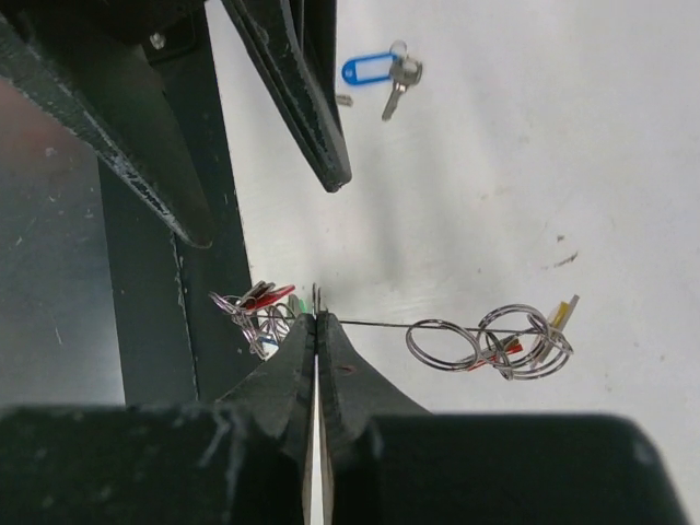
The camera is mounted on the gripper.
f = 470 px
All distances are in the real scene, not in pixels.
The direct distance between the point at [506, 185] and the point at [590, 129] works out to 70 millimetres.
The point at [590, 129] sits 349 millimetres from the camera.
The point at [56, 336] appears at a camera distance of 402 millimetres.
